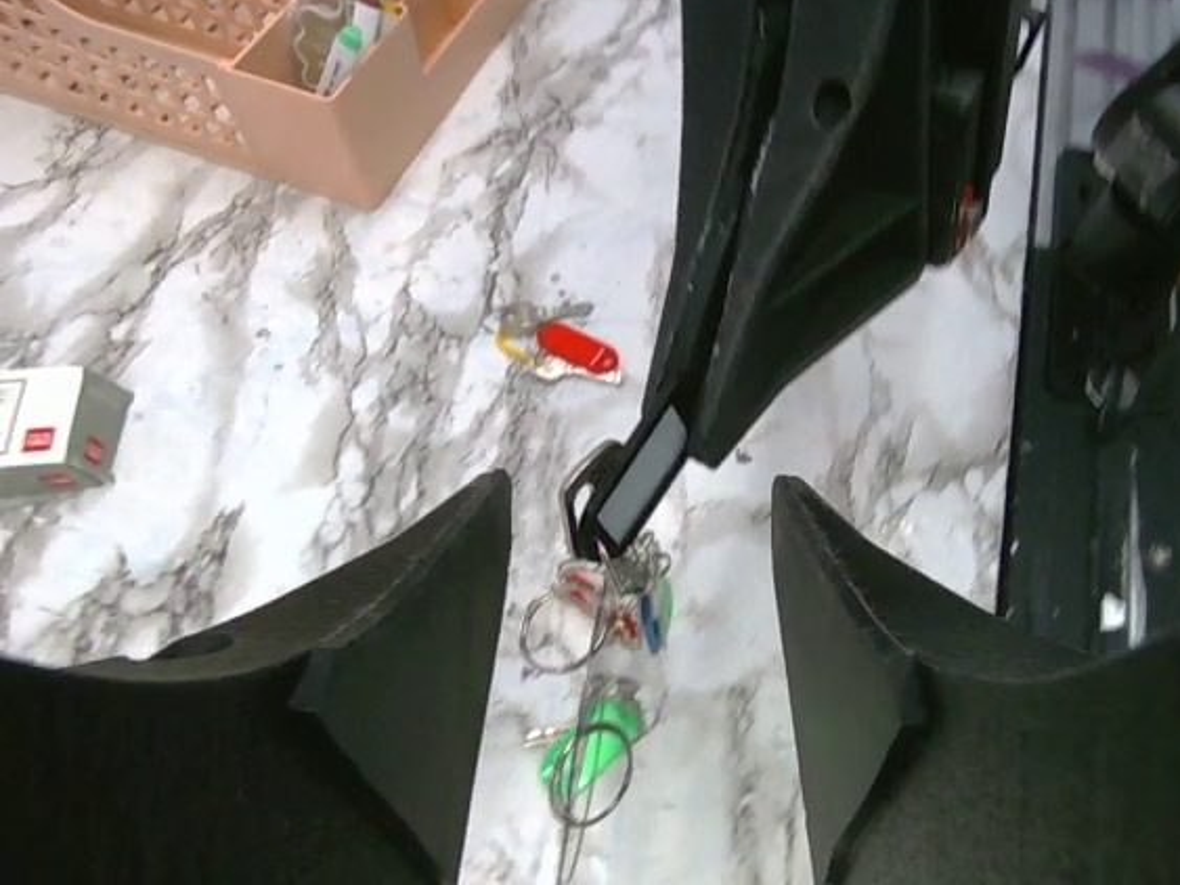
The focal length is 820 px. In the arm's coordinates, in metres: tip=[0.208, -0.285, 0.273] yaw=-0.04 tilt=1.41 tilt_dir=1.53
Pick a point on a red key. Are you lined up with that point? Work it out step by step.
Red key: pixel (560, 340)
Going straight down, the gripper lands at: (652, 724)
Gap right in the image ≈ -0.054 m
Gap up in the image ≈ 0.200 m
Image right, in the arm's axes = (cos(yaw), sin(yaw)) = (cos(-0.04), sin(-0.04)) = (0.999, -0.040)
Image up, in the arm's axes = (-sin(yaw), cos(yaw)) = (0.040, 0.999)
Move = gap right × image right + gap up × image up = -0.054 × (0.999, -0.040) + 0.200 × (0.040, 0.999) = (-0.046, 0.202) m
Goal = tip + move = (0.208, -0.285) + (-0.046, 0.202) = (0.162, -0.083) m
Distance to move = √((-0.046)² + 0.202²) = 0.207 m
Lined up (within 0.02 m)? 0.207 ≥ 0.02, so no
